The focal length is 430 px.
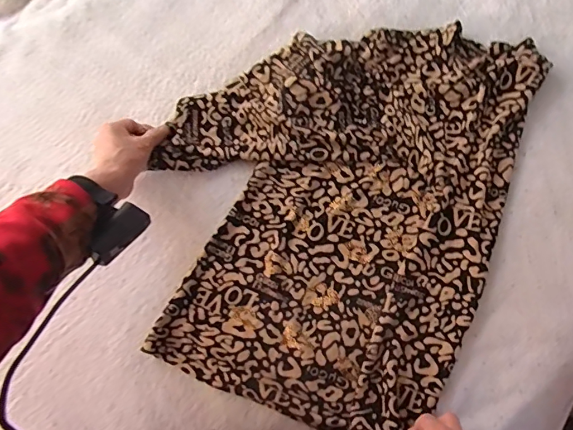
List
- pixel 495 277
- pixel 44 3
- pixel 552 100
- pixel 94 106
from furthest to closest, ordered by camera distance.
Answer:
pixel 44 3, pixel 94 106, pixel 552 100, pixel 495 277

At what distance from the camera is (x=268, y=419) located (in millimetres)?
521

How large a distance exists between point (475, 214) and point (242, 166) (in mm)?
313

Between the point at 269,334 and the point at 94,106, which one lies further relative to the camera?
the point at 94,106

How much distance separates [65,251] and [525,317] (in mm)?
505

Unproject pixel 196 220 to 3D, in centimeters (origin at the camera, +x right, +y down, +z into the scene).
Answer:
(-11.6, 0.8, 60.4)

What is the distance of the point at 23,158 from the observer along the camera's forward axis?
2.232 ft

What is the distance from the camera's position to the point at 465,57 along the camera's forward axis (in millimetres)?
598

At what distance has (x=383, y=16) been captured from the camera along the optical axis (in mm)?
644

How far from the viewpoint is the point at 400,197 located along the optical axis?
553 millimetres

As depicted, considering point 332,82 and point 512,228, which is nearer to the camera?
point 512,228

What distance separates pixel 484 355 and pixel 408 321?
0.100 m

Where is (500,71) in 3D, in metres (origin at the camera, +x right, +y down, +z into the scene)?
(0.288, -0.194, 0.552)

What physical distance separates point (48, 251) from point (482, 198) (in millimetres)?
470

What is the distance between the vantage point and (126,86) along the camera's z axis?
689 mm

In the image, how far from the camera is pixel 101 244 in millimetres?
489

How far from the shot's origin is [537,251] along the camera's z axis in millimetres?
499

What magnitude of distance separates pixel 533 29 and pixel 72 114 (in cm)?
68.6

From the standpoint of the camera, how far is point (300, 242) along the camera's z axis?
0.560 metres

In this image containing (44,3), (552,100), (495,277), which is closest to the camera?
(495,277)

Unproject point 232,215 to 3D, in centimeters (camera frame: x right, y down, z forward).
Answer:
(-6.8, 0.1, 58.9)

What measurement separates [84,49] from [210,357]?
1.672ft
